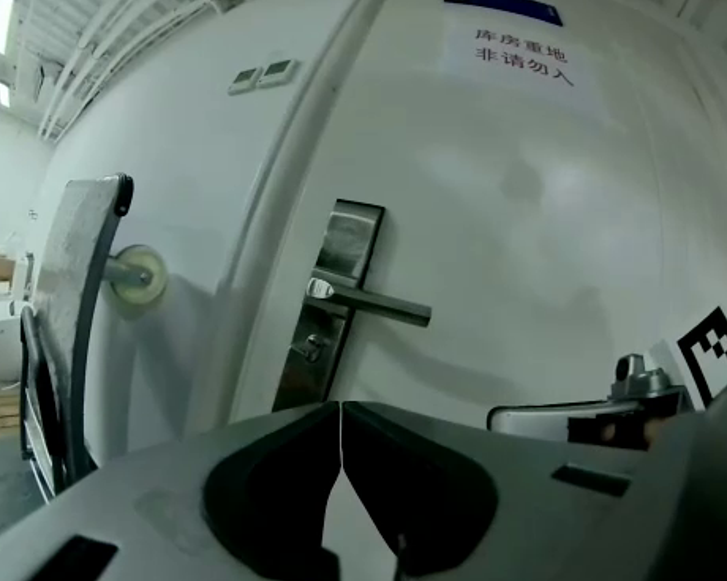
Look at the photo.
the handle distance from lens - 23.3 cm
